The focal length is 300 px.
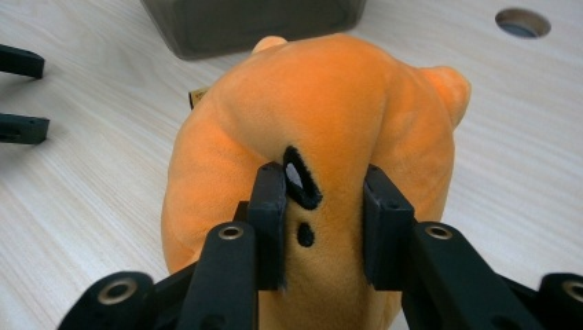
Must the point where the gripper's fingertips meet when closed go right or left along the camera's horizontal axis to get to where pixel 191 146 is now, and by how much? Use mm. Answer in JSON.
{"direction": "left", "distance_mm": 43}

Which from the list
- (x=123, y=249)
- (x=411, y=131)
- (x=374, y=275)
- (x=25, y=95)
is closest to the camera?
(x=374, y=275)

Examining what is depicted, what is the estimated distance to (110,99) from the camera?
0.888 ft

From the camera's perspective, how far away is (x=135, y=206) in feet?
0.707

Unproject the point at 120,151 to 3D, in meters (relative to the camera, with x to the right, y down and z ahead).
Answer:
(-0.138, -0.010, 0.241)

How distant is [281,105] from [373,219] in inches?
1.60

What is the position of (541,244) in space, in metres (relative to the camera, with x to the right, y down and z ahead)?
(0.159, 0.050, 0.188)

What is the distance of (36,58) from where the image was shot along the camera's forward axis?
0.276 m

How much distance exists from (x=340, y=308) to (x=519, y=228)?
0.175 meters

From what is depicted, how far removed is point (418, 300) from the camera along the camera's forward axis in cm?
6.6

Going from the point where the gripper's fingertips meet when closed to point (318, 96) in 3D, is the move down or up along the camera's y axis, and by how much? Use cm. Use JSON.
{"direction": "up", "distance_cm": 2.6}

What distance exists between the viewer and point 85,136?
9.86 inches

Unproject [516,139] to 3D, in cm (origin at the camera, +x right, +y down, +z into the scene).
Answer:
(17.3, -1.9, 22.8)

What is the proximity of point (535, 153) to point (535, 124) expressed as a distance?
0.028 meters

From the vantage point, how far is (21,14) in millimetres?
347

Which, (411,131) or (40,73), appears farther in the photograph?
(40,73)

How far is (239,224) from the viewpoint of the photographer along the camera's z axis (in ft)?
0.230

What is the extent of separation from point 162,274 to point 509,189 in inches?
9.50

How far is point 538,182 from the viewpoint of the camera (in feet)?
0.688

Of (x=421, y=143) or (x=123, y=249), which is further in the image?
(x=123, y=249)

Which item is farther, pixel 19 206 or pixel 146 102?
pixel 146 102

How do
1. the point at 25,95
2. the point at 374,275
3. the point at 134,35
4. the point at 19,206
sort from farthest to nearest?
the point at 134,35
the point at 25,95
the point at 19,206
the point at 374,275

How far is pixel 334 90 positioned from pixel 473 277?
0.057 meters

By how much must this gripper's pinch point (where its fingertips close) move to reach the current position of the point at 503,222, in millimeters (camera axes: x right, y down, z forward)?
(132, 31, 84)

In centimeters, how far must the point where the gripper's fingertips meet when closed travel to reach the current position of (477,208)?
15.0

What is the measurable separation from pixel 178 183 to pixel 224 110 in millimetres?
30

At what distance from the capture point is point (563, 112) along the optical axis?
23.9cm
